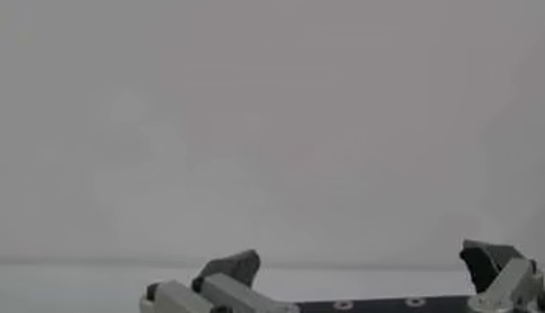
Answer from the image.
<question>In this picture, how far from the camera is the point at (385, 141)? Give it in m. Answer in JSON.</question>
<answer>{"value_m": 0.534}</answer>
<question>What's the distance to the point at (400, 123) from the camera position? Give it in m. Answer in JSON.</question>
<answer>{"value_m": 0.526}</answer>
<question>Estimate depth: the point at (109, 91). Give it in m. Answer in JSON.</question>
<answer>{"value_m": 0.568}</answer>
<question>Quick one: depth of the point at (406, 186)? Give it in m. Answer in JSON.</question>
<answer>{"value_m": 0.543}</answer>
<question>For this image, determine the depth of the point at (56, 53). Give it in m. Answer in JSON.</question>
<answer>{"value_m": 0.566}</answer>
